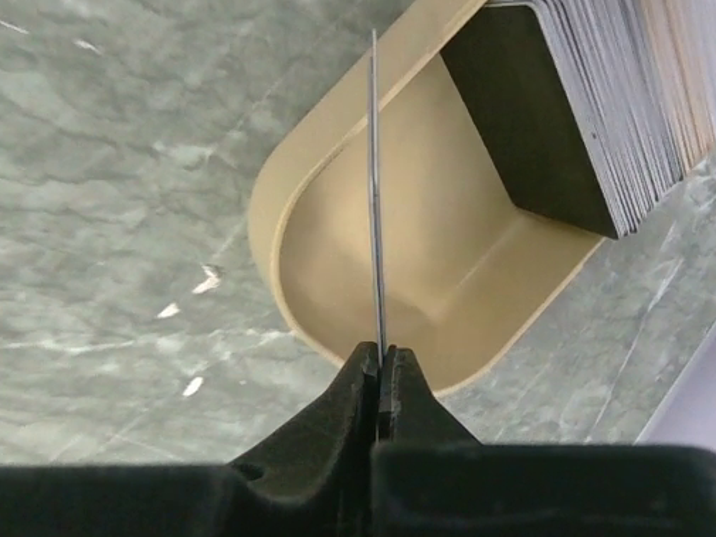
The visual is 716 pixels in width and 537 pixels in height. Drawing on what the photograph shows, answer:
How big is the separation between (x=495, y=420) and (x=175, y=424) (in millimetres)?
151

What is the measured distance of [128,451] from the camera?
0.226m

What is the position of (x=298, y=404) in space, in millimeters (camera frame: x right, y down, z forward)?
(-23, 54, 247)

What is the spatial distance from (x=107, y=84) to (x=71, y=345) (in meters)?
0.083

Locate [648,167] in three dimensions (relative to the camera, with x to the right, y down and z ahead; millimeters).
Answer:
(93, -32, 190)

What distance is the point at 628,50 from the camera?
17.1 cm

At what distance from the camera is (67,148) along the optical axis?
7.19 inches

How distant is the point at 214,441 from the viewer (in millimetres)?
239

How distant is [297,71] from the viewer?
7.81 inches

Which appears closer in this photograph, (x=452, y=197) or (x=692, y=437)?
(x=452, y=197)

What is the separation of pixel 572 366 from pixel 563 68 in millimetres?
181

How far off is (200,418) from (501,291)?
0.405ft

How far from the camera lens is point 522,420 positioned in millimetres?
305

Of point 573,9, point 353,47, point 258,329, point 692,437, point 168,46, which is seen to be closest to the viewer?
point 573,9

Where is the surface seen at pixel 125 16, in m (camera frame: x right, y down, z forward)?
(-0.063, -0.069, 0.175)

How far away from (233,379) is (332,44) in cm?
12.3

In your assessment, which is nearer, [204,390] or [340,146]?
[340,146]

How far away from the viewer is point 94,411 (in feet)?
0.707

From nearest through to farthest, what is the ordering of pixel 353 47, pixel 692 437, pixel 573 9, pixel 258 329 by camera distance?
pixel 573 9 < pixel 353 47 < pixel 258 329 < pixel 692 437

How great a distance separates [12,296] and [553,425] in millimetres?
252

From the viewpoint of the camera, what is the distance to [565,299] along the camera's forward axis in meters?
0.284

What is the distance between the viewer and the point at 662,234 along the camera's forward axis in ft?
0.963

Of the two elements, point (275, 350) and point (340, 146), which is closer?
point (340, 146)
